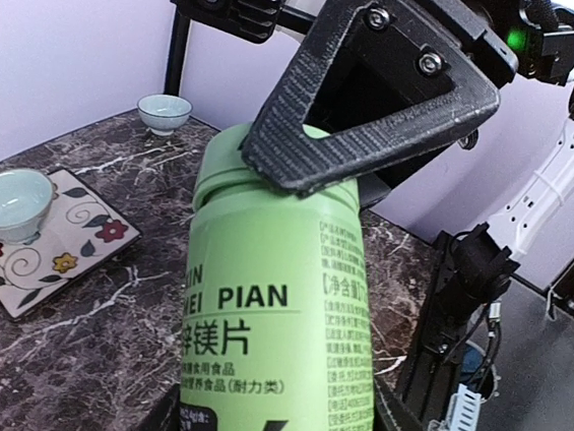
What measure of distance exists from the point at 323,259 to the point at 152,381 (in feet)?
1.024

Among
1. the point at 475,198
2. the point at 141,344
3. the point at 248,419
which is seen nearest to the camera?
the point at 248,419

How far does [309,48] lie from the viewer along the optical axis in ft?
0.277

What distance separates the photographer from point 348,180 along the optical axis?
0.090 m

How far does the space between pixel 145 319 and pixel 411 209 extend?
1.793ft

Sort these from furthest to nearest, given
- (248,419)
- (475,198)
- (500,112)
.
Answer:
(475,198) > (500,112) > (248,419)

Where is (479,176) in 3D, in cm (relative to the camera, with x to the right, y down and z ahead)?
(36.4, -7.3, 59.0)

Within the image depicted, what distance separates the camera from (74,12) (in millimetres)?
480

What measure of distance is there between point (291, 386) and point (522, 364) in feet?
1.863

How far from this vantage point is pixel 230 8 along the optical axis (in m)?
0.135

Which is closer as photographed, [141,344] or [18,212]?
[141,344]

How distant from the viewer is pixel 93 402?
26.6cm

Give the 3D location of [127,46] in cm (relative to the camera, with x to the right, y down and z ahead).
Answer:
(-34.3, -36.8, 64.0)

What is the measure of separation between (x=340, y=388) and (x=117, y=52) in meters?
0.770

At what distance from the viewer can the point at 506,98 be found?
1.667 ft

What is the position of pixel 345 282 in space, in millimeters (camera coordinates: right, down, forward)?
(13, 15, 76)

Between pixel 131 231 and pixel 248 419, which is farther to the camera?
pixel 131 231

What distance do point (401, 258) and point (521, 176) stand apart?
284 mm

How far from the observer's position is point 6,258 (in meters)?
0.332

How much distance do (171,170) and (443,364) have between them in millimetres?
525

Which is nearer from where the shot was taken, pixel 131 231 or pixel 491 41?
pixel 491 41

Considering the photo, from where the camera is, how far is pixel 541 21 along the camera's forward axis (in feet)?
0.470

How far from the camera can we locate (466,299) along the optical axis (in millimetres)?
432
